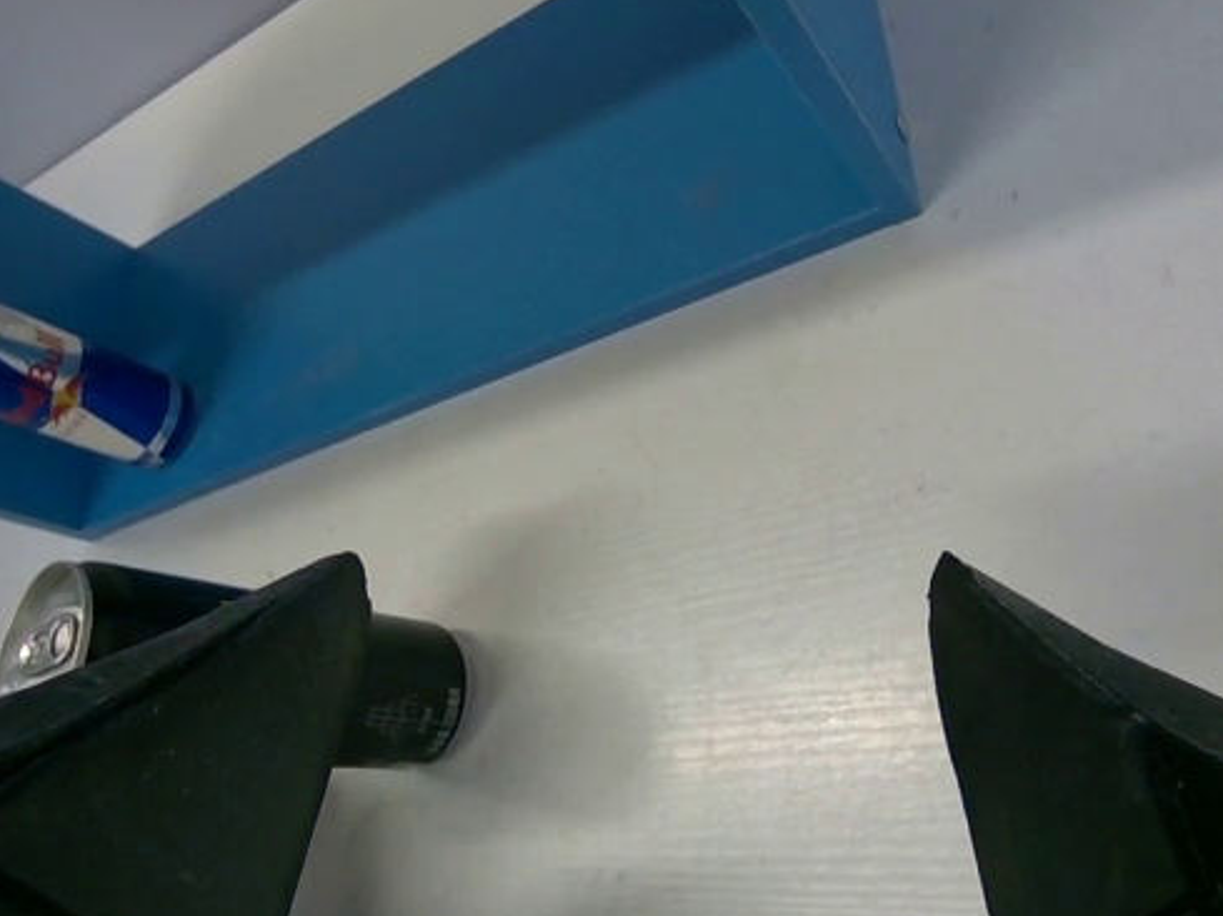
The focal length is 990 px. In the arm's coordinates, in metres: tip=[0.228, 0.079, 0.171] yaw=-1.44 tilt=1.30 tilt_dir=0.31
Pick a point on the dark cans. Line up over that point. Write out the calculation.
Dark cans: at (398, 681)
Going straight down, the gripper lands at: (978, 710)
Offset right in the image ≈ -0.189 m
Offset up in the image ≈ 0.017 m
Image right, in the arm's axes = (cos(yaw), sin(yaw)) = (cos(-1.44), sin(-1.44)) = (0.130, -0.991)
Image up, in the arm's axes = (-sin(yaw), cos(yaw)) = (0.991, 0.130)
Move = offset right · image right + offset up · image up = -0.189 · (0.130, -0.991) + 0.017 · (0.991, 0.130) = (-0.008, 0.190) m
Goal = tip + move = (0.228, 0.079) + (-0.008, 0.190) = (0.220, 0.269) m
Length of the move = √((-0.008)² + 0.190²) = 0.190 m
Lined up to begin with (within 0.02 m)? 0.190 ≥ 0.02, so no
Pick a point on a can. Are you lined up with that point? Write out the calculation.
Can: at (21, 371)
Going straight down, the gripper lands at: (978, 710)
Offset right in the image ≈ -0.406 m
Offset up in the image ≈ 0.171 m
Image right, in the arm's axes = (cos(yaw), sin(yaw)) = (cos(-1.44), sin(-1.44)) = (0.130, -0.991)
Image up, in the arm's axes = (-sin(yaw), cos(yaw)) = (0.991, 0.130)
Move = offset right · image right + offset up · image up = -0.406 · (0.130, -0.991) + 0.171 · (0.991, 0.130) = (0.117, 0.425) m
Goal = tip + move = (0.228, 0.079) + (0.117, 0.425) = (0.345, 0.504) m
Length of the move = √(0.117² + 0.425²) = 0.441 m
Lined up (within 0.02 m)? 0.441 ≥ 0.02, so no
